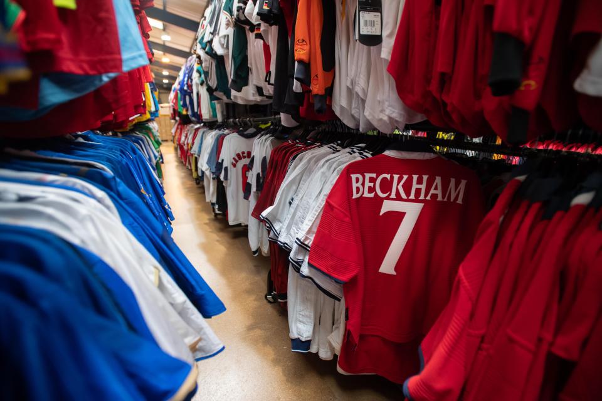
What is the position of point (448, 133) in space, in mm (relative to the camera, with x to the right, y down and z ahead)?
(686, -313, 1303)

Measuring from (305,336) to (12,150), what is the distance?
122cm

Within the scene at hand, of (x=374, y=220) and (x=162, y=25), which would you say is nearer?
(x=374, y=220)

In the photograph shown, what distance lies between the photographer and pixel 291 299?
4.50ft

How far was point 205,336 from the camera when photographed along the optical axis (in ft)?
2.10

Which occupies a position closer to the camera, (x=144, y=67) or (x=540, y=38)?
(x=540, y=38)

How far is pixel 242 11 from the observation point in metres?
1.82

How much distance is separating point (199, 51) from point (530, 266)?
3.86 meters

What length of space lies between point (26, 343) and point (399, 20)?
1166 mm

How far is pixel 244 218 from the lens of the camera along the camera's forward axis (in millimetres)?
2668

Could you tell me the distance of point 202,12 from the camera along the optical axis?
563 cm

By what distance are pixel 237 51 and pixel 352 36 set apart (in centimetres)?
119

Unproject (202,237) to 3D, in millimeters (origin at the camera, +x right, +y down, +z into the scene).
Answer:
(-1093, 416, 3127)

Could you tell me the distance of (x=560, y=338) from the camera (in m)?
0.54

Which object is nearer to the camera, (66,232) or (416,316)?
(66,232)

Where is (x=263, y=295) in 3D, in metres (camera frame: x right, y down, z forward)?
(-0.28, 0.72, 2.12)

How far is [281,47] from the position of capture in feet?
5.02

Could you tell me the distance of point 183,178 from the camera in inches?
242

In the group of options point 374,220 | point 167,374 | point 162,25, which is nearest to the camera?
point 167,374

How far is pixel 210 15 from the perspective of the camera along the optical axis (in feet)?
9.57

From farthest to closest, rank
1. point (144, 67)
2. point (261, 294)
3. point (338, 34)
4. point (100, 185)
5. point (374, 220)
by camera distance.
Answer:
point (261, 294) → point (144, 67) → point (338, 34) → point (374, 220) → point (100, 185)

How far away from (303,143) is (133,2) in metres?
1.20

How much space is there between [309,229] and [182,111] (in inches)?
233
